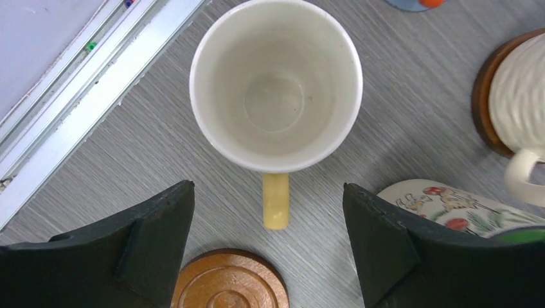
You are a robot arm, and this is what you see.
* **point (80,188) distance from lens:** 24 centimeters.
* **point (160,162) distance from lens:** 24 centimeters.
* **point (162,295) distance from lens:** 11 centimeters.
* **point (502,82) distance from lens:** 21 centimeters.
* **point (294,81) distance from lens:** 22 centimeters.
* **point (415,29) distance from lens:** 23 centimeters.
